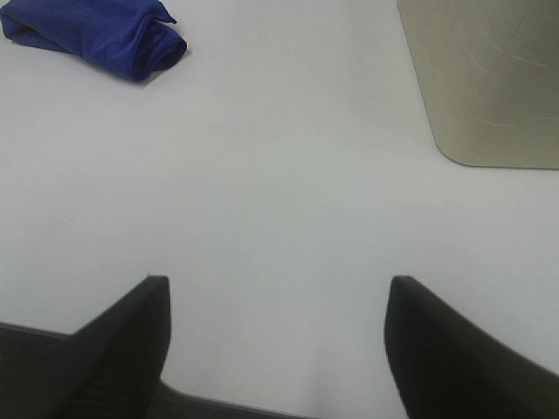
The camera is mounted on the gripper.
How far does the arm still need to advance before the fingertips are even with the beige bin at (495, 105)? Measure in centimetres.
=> Approximately 23 cm.
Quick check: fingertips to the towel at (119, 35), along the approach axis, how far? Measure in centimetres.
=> Approximately 40 cm.
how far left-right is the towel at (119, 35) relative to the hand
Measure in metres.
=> Left: 0.16 m.
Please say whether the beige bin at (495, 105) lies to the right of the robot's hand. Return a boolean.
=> True
